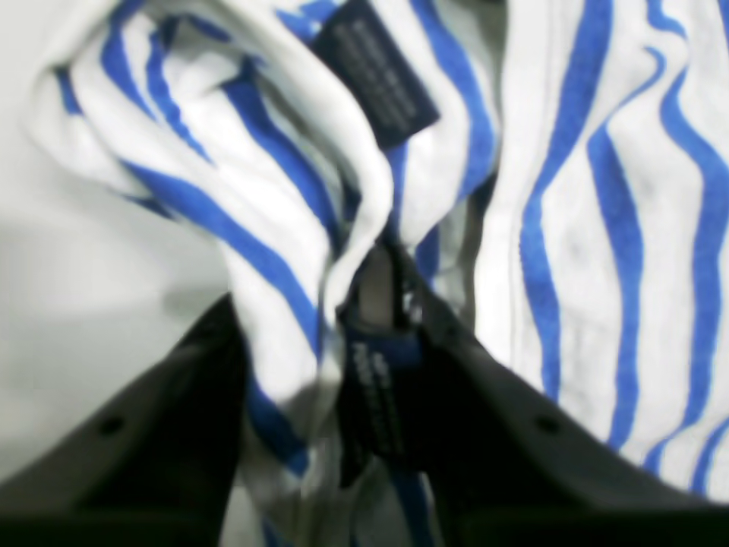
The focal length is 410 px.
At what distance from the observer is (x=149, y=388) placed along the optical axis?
6.9 cm

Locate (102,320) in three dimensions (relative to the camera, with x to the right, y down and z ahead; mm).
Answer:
(-75, 14, 112)

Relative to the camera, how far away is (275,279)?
0.291 ft

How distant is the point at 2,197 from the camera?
0.099m

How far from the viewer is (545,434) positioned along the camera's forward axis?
0.207 feet

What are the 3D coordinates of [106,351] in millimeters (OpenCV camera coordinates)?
(-76, 23, 115)

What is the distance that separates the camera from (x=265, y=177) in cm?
9.1

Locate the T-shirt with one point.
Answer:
(636, 228)

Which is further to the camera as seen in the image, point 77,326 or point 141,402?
point 77,326

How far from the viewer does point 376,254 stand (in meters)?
0.094

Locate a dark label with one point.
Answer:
(380, 71)

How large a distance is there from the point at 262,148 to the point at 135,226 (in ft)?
0.147

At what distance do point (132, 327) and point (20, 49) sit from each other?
7.5 centimetres

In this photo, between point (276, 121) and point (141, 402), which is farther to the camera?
point (276, 121)

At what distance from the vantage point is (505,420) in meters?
0.065

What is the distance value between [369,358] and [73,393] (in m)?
0.095

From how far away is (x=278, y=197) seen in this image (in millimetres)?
91

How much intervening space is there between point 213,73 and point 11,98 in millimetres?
55
